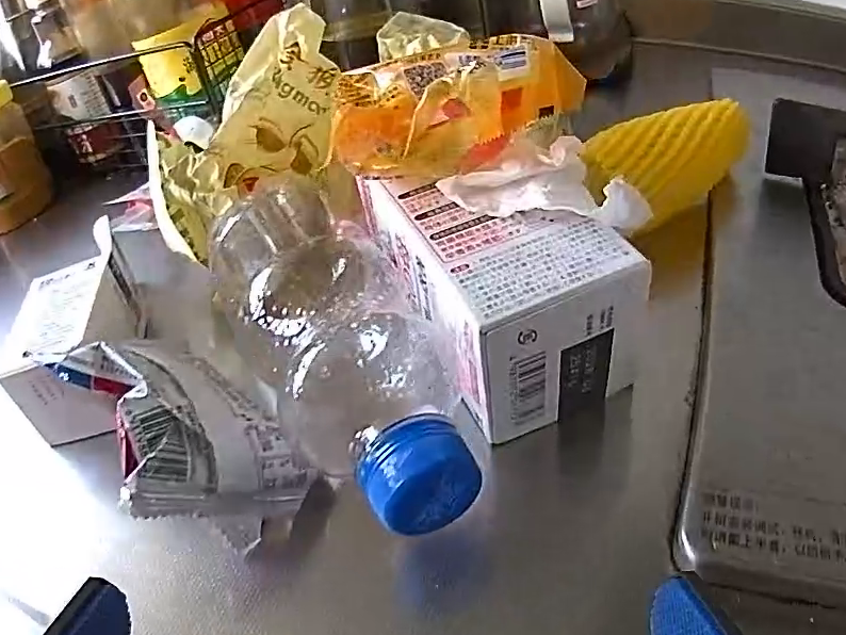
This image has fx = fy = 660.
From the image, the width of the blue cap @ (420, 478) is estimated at 0.03 metres.
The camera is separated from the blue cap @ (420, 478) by 0.16 metres.
